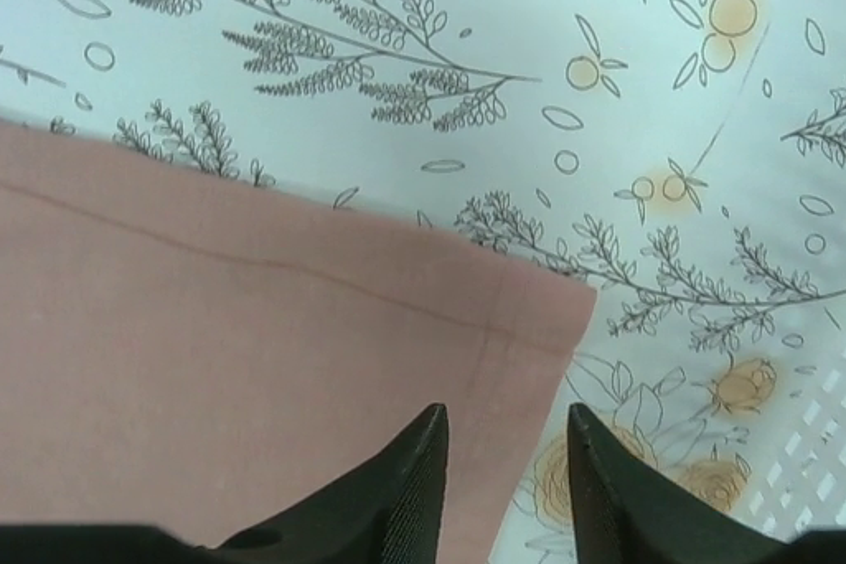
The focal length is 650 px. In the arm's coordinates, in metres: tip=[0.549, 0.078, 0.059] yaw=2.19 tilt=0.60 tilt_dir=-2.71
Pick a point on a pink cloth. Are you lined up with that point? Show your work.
Pink cloth: at (208, 343)
Spot straight below the gripper: (489, 358)
Gap right in the picture ≈ -0.078 m
Gap up in the picture ≈ 0.008 m
Picture right, in the arm's axes = (cos(yaw), sin(yaw)) = (cos(2.19), sin(2.19)) = (-0.580, 0.814)
Picture up, in the arm's axes = (-sin(yaw), cos(yaw)) = (-0.814, -0.580)
Move = gap right × picture right + gap up × picture up = -0.078 × (-0.580, 0.814) + 0.008 × (-0.814, -0.580) = (0.039, -0.068) m
New position = tip + move = (0.549, 0.078) + (0.039, -0.068) = (0.588, 0.010) m
Distance to move = √(0.039² + (-0.068)²) = 0.078 m
Lined up (within 0.02 m)? 0.078 ≥ 0.02, so no
